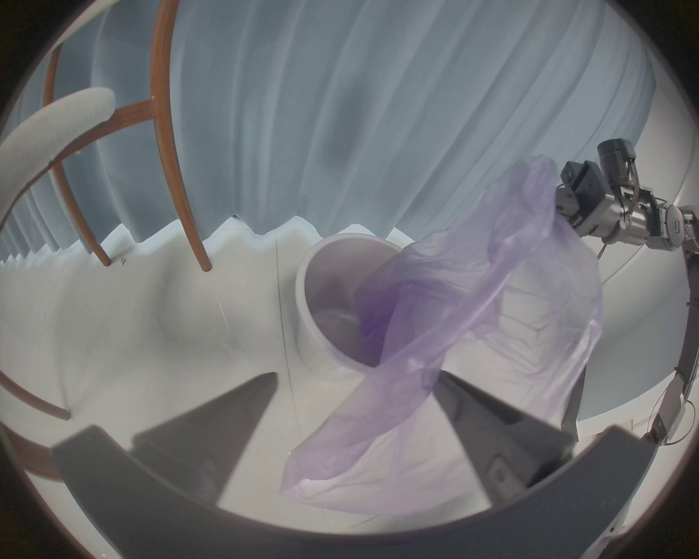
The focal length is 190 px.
What is the depth value of pixel (x=400, y=166), in centimetres? Leave out the unit. 48.9
Depth of pixel (x=407, y=222) minus depth of pixel (x=479, y=165), in centimetres? Leave out the unit. 24.6
Which one is farther, camera-wise: pixel (x=199, y=256) or pixel (x=260, y=259)? pixel (x=260, y=259)
